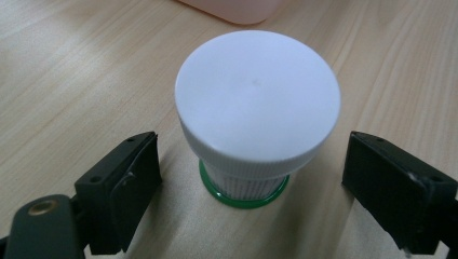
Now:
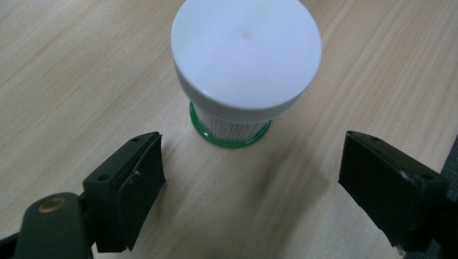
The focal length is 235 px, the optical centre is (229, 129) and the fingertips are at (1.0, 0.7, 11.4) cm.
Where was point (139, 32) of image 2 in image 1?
[145, 96]
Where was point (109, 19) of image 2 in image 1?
[116, 87]
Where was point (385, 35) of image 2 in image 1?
[390, 72]
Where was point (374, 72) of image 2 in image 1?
[389, 110]
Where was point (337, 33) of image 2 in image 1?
[342, 76]
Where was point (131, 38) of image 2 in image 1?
[136, 102]
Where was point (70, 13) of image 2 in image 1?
[79, 85]
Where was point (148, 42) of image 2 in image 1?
[153, 104]
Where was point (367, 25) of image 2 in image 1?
[370, 65]
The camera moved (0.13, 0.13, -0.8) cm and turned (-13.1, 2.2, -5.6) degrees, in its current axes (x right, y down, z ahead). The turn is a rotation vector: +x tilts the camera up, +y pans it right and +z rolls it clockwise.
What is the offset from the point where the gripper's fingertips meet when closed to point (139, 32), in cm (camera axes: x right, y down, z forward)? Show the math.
Same point in image 1: (145, 96)
Lens distortion: small
Corrected for the turn = (145, 96) rotated by (13.1, -2.2, 5.6) degrees = (135, 28)
Shift in x = 135 - 139 = -4 px, too small to triangulate
Depth by eye: about 12.1 cm
Right of the camera = (x - centre x) * depth / focal length = (139 - 229) * 12.1 / 235 = -4.6 cm
Down from the camera = (y - centre y) * depth / focal length = (32 - 129) * 12.1 / 235 = -5.0 cm
Offset = (right, down, depth) - fingertips = (-4.6, -5.0, 12.1) - (1.0, 0.7, 11.4) = (-5.6, -5.7, 0.7) cm
Between the fingers? no
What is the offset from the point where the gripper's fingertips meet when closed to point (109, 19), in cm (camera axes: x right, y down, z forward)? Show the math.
Same point in image 1: (116, 87)
Lens distortion: small
Corrected for the turn = (116, 87) rotated by (13.1, -2.2, 5.6) degrees = (103, 14)
Shift in x = 103 - 109 = -6 px, too small to triangulate
Depth by eye: about 12.1 cm
Right of the camera = (x - centre x) * depth / focal length = (109 - 229) * 12.1 / 235 = -6.2 cm
Down from the camera = (y - centre y) * depth / focal length = (19 - 129) * 12.1 / 235 = -5.7 cm
Offset = (right, down, depth) - fingertips = (-6.2, -5.7, 12.1) - (1.0, 0.7, 11.4) = (-7.2, -6.4, 0.7) cm
Between the fingers? no
